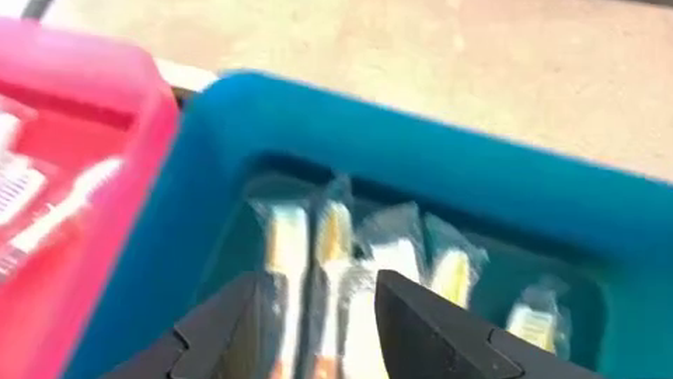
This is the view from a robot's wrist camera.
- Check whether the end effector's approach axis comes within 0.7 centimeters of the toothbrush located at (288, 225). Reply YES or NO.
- NO
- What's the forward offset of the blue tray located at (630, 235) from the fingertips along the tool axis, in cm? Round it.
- 5 centimeters
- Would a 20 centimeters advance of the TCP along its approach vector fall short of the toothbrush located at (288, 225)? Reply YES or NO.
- NO
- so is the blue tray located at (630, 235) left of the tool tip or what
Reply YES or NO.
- NO
